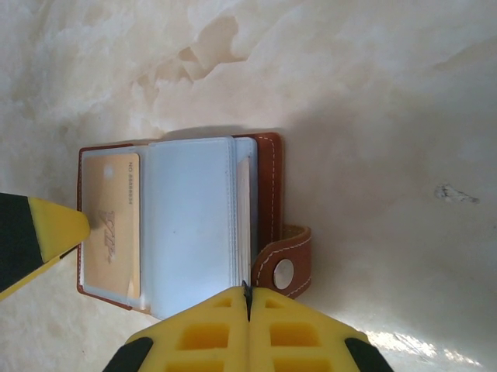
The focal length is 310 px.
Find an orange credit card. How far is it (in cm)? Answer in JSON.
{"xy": [111, 176], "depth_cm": 18.4}
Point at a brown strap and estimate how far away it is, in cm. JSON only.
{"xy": [293, 247], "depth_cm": 11.8}
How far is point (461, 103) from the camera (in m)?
0.102
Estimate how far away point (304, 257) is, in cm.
12.3
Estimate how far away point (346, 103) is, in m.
0.122
